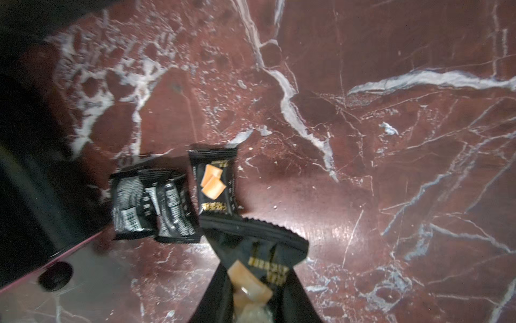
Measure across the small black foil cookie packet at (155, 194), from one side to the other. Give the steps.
Physical span ≈ 7.3 cm
Edge pixels: (155, 169), (155, 239)
Span in pixels = 239 - 169 = 70 px
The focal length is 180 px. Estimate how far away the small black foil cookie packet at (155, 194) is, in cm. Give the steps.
Depth = focal length * physical span / span in pixels = 180 * 7.3 / 70 = 18.8 cm
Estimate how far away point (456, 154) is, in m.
0.149
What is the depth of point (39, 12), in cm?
18.9
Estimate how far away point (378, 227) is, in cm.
17.1
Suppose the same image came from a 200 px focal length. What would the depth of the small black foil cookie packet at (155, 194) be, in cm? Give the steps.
Depth = focal length * physical span / span in pixels = 200 * 7.3 / 70 = 20.9 cm
